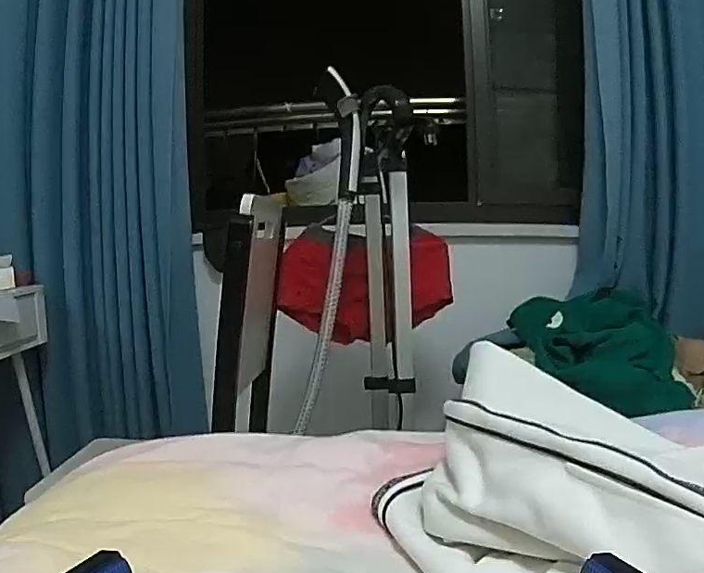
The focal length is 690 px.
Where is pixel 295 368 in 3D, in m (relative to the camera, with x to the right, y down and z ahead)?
(-0.164, 0.234, 1.996)

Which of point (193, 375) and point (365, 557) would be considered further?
point (193, 375)

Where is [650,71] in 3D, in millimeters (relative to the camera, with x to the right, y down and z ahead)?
(870, -662, 1871)

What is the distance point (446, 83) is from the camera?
2290 millimetres

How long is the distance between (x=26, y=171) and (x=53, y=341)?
0.620 metres

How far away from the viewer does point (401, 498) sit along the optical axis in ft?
1.969

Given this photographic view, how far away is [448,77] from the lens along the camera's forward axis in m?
2.288

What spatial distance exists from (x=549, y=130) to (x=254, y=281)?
50.32 inches

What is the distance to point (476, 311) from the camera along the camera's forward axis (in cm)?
204.4

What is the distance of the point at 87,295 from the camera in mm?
2195

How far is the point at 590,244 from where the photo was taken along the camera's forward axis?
6.398 feet

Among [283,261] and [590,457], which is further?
[283,261]

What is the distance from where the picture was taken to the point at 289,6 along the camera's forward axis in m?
2.397

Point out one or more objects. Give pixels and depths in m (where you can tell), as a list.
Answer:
- pastel bedsheet (259, 545): 0.545 m
- garment steamer stand (380, 248)

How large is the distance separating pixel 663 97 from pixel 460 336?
0.950 m

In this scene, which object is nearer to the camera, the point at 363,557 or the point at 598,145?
the point at 363,557

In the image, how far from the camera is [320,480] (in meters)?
0.657

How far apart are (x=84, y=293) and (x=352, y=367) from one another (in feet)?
3.118
